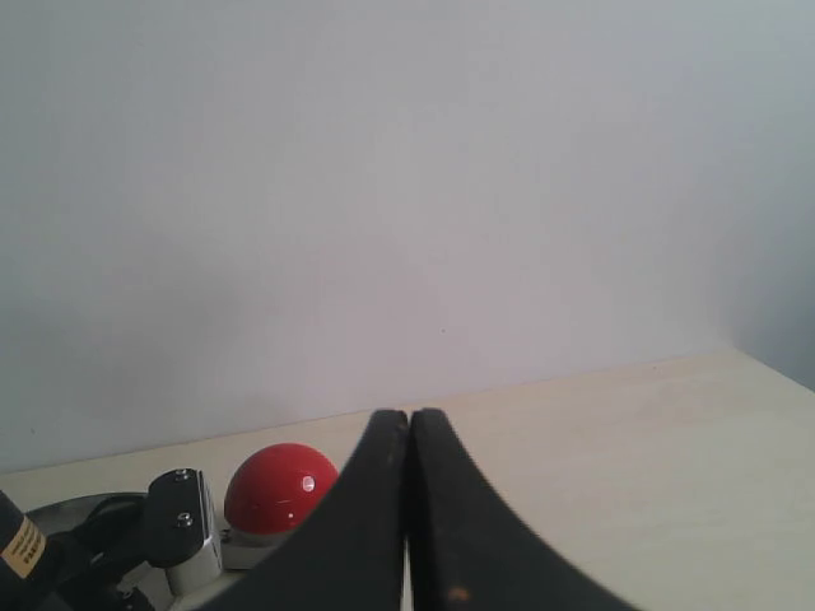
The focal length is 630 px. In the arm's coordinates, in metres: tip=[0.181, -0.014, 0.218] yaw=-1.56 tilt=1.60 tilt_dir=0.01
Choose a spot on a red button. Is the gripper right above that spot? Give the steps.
Red button: pixel (279, 486)
Where the gripper would land: below the image
Error right in the image ~ -0.124 m
Error up in the image ~ 0.294 m
Image right, in the arm's axes = (cos(yaw), sin(yaw)) = (cos(-1.56), sin(-1.56)) = (0.011, -1.000)
Image up, in the arm's axes = (-sin(yaw), cos(yaw)) = (1.000, 0.011)
Move = error right * image right + error up * image up = -0.124 * (0.011, -1.000) + 0.294 * (1.000, 0.011) = (0.293, 0.127) m
Target = tip + move = (0.181, -0.014) + (0.293, 0.127) = (0.474, 0.113) m
Distance to move = sqrt(0.293**2 + 0.127**2) = 0.319 m
Lined up (within 0.02 m)? 0.319 >= 0.02, so no
